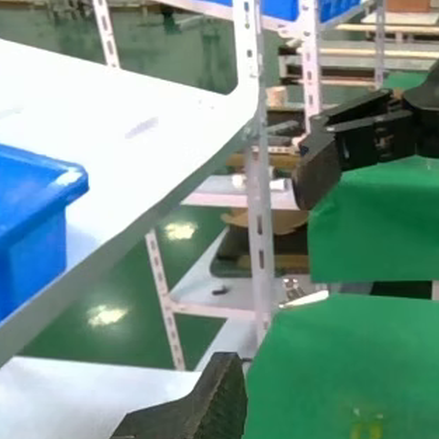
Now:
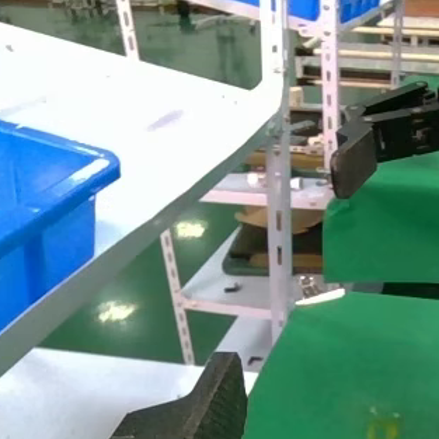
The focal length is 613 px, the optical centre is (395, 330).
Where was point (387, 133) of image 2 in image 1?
[351, 143]
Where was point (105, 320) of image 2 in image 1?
[95, 324]
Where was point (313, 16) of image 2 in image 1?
[292, 16]
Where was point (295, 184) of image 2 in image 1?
[278, 185]
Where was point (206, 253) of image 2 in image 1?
[195, 255]
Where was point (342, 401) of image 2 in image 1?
[327, 404]
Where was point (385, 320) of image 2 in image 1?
[369, 321]
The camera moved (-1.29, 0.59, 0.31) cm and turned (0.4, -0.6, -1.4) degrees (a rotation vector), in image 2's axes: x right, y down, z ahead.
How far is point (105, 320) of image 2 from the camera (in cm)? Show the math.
Same point in image 1: (95, 324)
Lens distortion: small
Without the rotation = (95, 324) rotated by (-0.4, 0.6, 1.4) degrees = (103, 321)
Parallax in x = 103 - 105 = -2 px, too small to triangulate
Estimated depth ≈ 222.4 cm
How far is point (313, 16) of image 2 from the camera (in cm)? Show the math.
Same point in image 1: (292, 16)
Lens distortion: small
Without the rotation = (292, 16) rotated by (-0.4, 0.6, 1.4) degrees = (307, 20)
Parallax in x = 307 - 313 = -6 px, too small to triangulate
Estimated depth ≈ 130.2 cm
